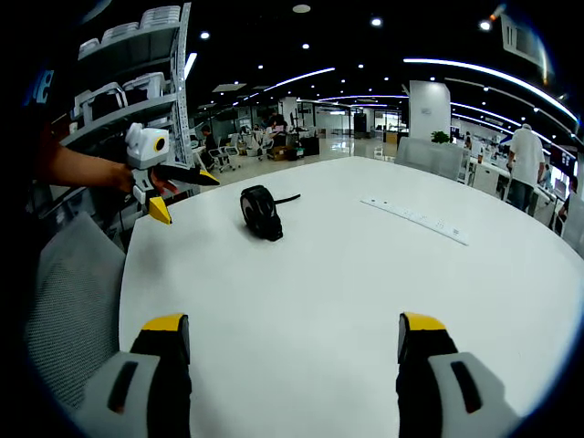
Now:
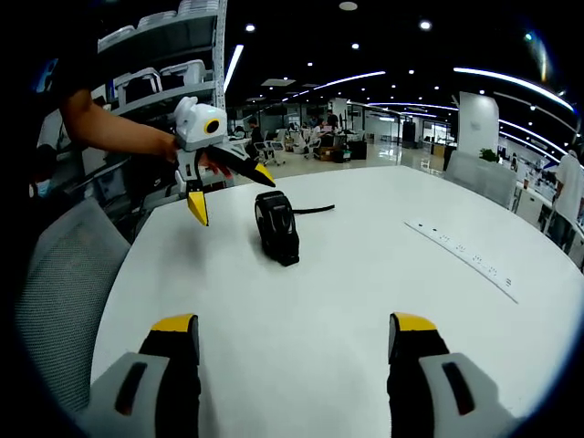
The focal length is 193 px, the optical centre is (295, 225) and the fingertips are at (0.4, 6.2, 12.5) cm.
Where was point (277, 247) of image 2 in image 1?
[265, 228]
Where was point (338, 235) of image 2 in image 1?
[309, 220]
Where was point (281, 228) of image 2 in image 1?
[267, 211]
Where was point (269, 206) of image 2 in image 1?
[256, 197]
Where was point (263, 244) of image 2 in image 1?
[250, 229]
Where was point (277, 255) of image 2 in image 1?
[266, 234]
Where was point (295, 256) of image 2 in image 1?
[280, 232]
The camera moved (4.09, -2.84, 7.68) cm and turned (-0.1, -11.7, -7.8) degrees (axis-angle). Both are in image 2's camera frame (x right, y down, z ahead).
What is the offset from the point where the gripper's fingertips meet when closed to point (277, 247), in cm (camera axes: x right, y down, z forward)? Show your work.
In image 1: (265, 228)
Lens distortion: small
With the camera's turn undone = (265, 228) rotated by (0.1, 11.7, 7.8) degrees = (304, 226)
Parallax in x = 304 - 277 = 27 px
Pixels from centre = 304 - 295 = 9 px
Depth = (focal length × move right - pixels from centre × move ahead) / parallax = (193 × 4.09 - 9 × 7.68) / 27 = (789.37 - 69.12) / 27 = 720.25 / 27 = 26.7 cm
Right of the camera = (x - centre x) × depth / focal length = (277 - 295) × 26.7 / 193 = -2.5 cm
Down from the camera = (y - centre y) × depth / focal length = (247 - 225) × 26.7 / 193 = 3.0 cm
Offset = (right, down, depth) - fingertips = (-2.5, 3.0, 26.7) - (0.4, 6.2, 12.5) = (-2.9, -3.2, 14.2) cm
Would the fingertips close on that exact spot? no
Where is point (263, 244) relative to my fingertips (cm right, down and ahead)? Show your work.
In image 1: (250, 229)
Lens distortion: small
With the camera's turn undone = (250, 229) rotated by (0.1, 11.7, 7.8) degrees = (290, 225)
Parallax in x = 290 - 263 = 27 px
Pixels from centre = 290 - 295 = -5 px
Depth = (focal length × move right - pixels from centre × move ahead) / parallax = (193 × 4.09 - (-5) × 7.68) / 27 = (789.37 - (-38.4)) / 27 = 827.77 / 27 = 30.7 cm
Right of the camera = (x - centre x) × depth / focal length = (263 - 295) × 30.7 / 193 = -5.1 cm
Down from the camera = (y - centre y) × depth / focal length = (244 - 225) × 30.7 / 193 = 3.0 cm
Offset = (right, down, depth) - fingertips = (-5.1, 3.0, 30.7) - (0.4, 6.2, 12.5) = (-5.5, -3.2, 18.2) cm
Would the fingertips close on that exact spot? no
